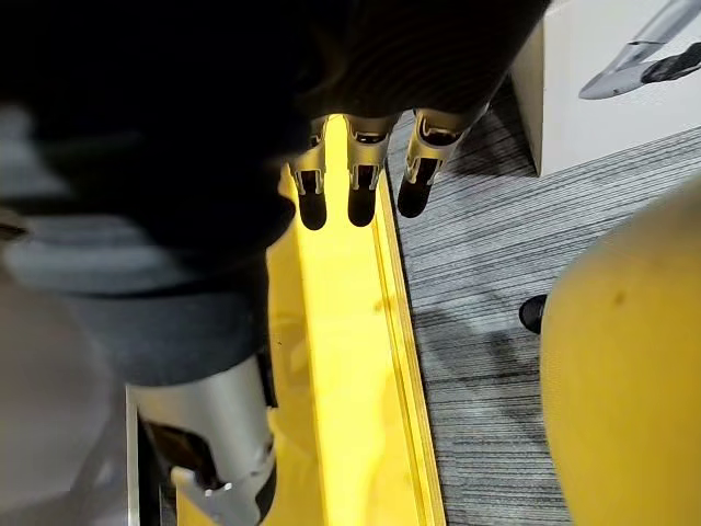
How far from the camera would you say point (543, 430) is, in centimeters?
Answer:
Roughly 51 centimeters
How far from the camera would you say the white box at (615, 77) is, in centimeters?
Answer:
Roughly 31 centimeters
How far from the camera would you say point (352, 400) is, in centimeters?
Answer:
Roughly 44 centimeters
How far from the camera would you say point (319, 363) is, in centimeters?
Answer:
Roughly 47 centimeters
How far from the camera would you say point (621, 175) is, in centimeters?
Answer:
Roughly 47 centimeters
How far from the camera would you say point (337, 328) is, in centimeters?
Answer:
Roughly 47 centimeters
